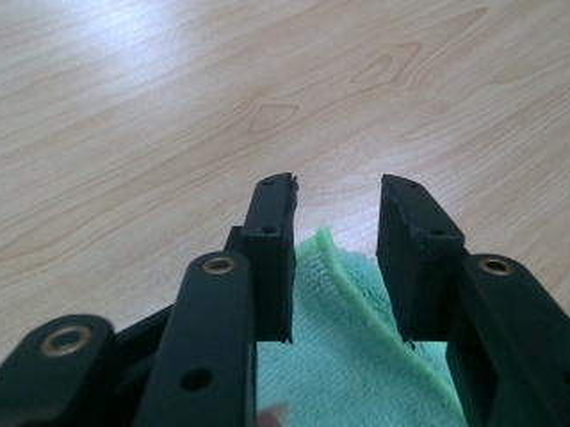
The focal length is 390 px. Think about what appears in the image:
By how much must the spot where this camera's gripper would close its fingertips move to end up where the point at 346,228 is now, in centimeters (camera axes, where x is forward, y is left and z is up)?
(6.7, -1.1, -0.5)

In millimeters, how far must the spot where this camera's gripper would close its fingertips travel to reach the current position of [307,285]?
58

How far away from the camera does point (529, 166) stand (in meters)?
0.201

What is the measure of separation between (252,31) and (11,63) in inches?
5.13

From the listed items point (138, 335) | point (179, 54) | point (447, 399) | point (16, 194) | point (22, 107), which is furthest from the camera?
point (179, 54)

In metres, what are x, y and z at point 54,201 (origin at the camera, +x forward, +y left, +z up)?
(0.177, 0.101, 0.005)

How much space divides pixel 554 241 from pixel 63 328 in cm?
20.5

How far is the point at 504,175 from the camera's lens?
19.7 cm

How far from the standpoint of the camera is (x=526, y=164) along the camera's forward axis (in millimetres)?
201

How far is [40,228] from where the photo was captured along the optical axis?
171 millimetres

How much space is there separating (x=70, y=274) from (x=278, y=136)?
4.44 inches

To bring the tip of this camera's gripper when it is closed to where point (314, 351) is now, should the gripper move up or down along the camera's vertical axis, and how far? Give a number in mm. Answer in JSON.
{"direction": "down", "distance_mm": 53}

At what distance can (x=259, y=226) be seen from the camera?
0.271 ft

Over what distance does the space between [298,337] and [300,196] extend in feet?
0.213

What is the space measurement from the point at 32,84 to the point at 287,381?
0.194 metres

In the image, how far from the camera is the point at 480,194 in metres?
0.191

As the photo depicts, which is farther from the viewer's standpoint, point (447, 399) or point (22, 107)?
point (22, 107)

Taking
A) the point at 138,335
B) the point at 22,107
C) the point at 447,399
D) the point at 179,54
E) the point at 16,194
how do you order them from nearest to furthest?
the point at 138,335, the point at 447,399, the point at 16,194, the point at 22,107, the point at 179,54

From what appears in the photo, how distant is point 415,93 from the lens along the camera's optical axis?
0.221 metres

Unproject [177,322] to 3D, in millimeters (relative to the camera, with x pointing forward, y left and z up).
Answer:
(62, 17, -17)

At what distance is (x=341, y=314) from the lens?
0.510ft

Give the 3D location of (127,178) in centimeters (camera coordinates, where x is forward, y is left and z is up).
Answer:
(18.4, 7.3, 1.6)

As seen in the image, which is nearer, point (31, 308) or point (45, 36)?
point (31, 308)

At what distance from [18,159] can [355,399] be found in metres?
0.182

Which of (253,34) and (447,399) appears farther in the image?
(253,34)

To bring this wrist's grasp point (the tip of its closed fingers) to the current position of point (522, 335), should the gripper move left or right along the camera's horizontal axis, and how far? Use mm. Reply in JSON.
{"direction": "right", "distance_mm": 18}

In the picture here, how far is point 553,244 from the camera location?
0.590ft
